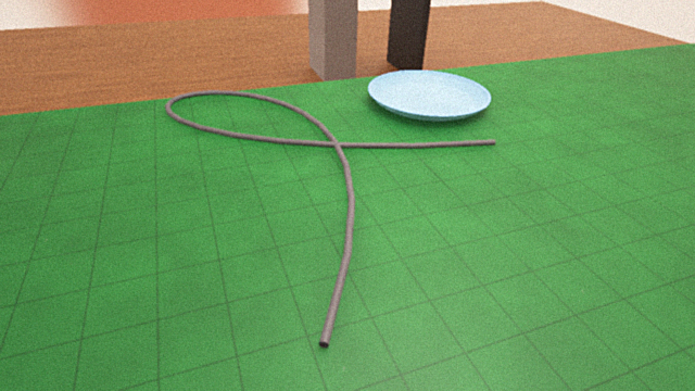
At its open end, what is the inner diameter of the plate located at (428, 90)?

150 mm

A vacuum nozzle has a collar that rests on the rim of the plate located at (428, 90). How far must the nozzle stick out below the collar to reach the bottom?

12 mm

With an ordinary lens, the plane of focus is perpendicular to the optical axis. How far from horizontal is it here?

55°

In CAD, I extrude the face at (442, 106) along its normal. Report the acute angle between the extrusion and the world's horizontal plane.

90°

